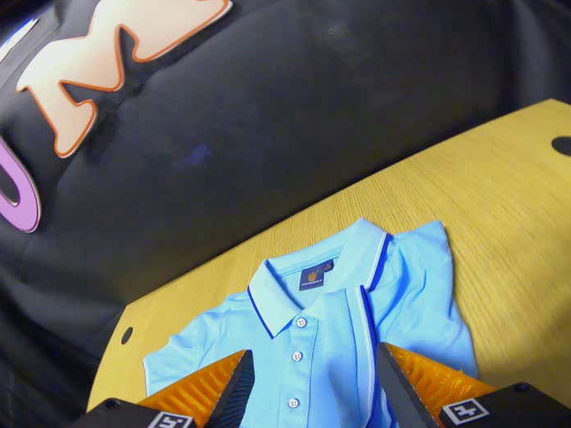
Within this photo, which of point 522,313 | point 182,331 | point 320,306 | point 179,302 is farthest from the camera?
point 179,302

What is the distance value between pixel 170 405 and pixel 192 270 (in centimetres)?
40.2

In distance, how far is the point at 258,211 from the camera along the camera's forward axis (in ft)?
1.262

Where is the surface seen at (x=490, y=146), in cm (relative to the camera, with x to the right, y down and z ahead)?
(25.7, -10.9, 24.8)

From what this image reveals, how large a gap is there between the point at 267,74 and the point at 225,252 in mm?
317

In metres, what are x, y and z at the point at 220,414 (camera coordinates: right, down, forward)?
(-0.028, 0.085, 0.069)

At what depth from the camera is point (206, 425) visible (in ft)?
0.192

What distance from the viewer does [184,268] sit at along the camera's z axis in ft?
1.469

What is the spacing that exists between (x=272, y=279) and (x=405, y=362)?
0.660 feet

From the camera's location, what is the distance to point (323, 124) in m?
0.310

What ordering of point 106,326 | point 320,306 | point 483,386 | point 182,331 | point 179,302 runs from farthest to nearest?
1. point 106,326
2. point 179,302
3. point 182,331
4. point 320,306
5. point 483,386

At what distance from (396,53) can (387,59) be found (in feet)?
0.056

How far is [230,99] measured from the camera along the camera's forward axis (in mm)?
289

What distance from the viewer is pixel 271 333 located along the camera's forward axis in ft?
0.741

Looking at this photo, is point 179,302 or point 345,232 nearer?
point 345,232

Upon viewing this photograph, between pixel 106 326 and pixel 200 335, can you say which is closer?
pixel 200 335

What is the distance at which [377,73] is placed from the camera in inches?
10.56

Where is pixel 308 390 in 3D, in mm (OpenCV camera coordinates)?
(14, 147, 150)

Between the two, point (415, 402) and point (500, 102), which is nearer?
point (415, 402)

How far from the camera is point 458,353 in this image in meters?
0.113

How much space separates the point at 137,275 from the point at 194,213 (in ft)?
0.738

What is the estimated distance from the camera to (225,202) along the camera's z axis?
1.227 feet

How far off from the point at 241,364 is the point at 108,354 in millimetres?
528
